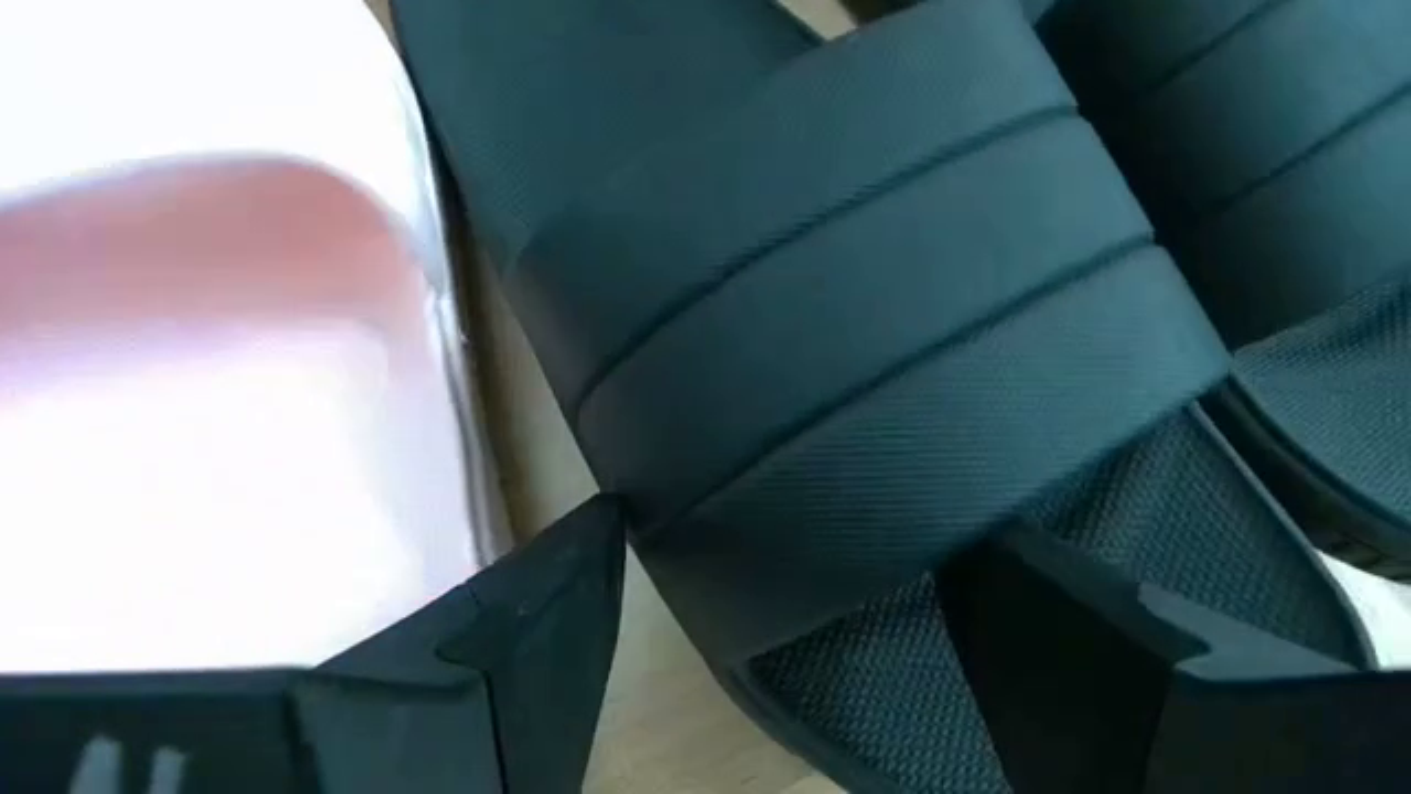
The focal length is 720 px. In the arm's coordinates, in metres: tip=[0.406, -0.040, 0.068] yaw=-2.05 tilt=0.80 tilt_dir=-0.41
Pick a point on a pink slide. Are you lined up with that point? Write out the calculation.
Pink slide: pixel (199, 331)
Spot straight below the gripper: (789, 520)
Error right in the picture: about -0.107 m
Error up in the picture: about 0.037 m
Picture right, in the arm's axes = (cos(yaw), sin(yaw)) = (cos(-2.05), sin(-2.05)) = (-0.461, -0.887)
Picture up, in the arm's axes = (-sin(yaw), cos(yaw)) = (0.887, -0.461)
Move = error right * picture right + error up * picture up = -0.107 * (-0.461, -0.887) + 0.037 * (0.887, -0.461) = (0.082, 0.078) m
New position = tip + move = (0.406, -0.040) + (0.082, 0.078) = (0.488, 0.038) m
Length of the move = sqrt(0.082^2 + 0.078^2) = 0.113 m
Lined up (within 0.02 m)? 0.113 >= 0.02, so no
